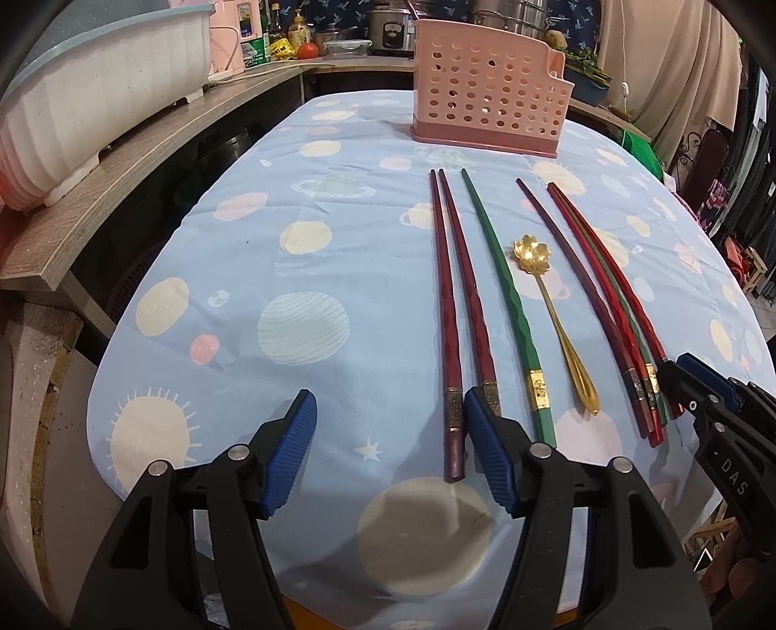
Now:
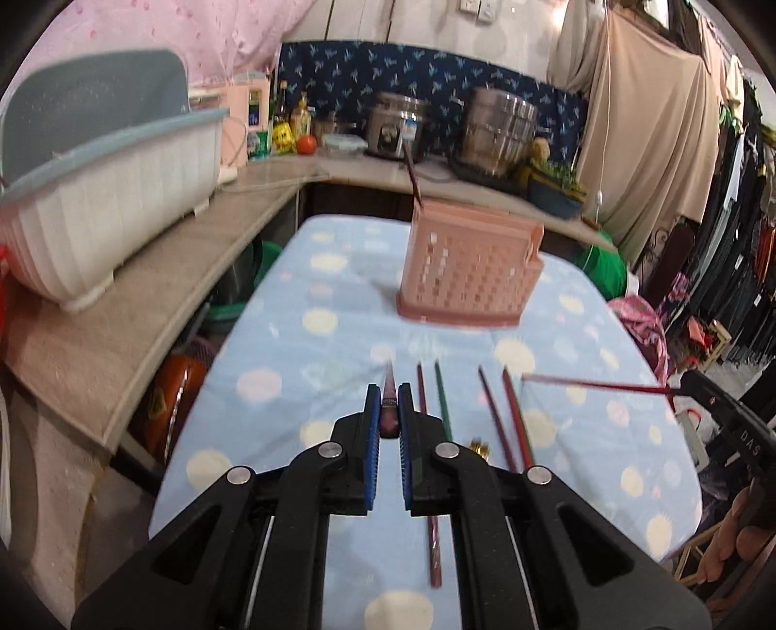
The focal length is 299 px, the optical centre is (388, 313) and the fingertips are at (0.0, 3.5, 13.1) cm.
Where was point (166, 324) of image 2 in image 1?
[139, 159]
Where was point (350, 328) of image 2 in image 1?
[356, 149]
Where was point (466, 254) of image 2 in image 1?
[480, 60]
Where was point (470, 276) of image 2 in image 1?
[489, 87]
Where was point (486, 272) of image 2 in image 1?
[507, 82]
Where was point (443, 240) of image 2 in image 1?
[450, 45]
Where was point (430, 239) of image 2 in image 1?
[435, 44]
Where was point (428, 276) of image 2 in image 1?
[440, 89]
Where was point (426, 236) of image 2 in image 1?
[430, 43]
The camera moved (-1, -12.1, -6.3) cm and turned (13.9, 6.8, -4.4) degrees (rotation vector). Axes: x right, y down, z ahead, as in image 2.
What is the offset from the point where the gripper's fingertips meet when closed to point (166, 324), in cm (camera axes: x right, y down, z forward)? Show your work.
Same point in image 1: (139, 159)
Lens distortion: too large to triangulate
Depth by eye ≈ 23.0 cm
Right of the camera ≈ -21.5 cm
Down from the camera ≈ 1.0 cm
From the fingertips = (right, down, depth) - fingertips = (-21.5, 1.0, 23.0) - (0.0, 3.5, 13.1) = (-21.5, -2.5, 9.9) cm
Between the fingers? no
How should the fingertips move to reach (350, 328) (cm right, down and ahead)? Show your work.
Same point in image 1: (356, 149)
Lens distortion: too large to triangulate
Depth by eye ≈ 36.4 cm
Right of the camera = (x - centre x) · depth / focal length = (350 - 388) · 36.4 / 299 = -4.6 cm
Down from the camera = (y - centre y) · depth / focal length = (328 - 313) · 36.4 / 299 = 1.8 cm
From the fingertips = (right, down, depth) - fingertips = (-4.6, 1.8, 36.4) - (0.0, 3.5, 13.1) = (-4.6, -1.7, 23.3) cm
Between the fingers? no
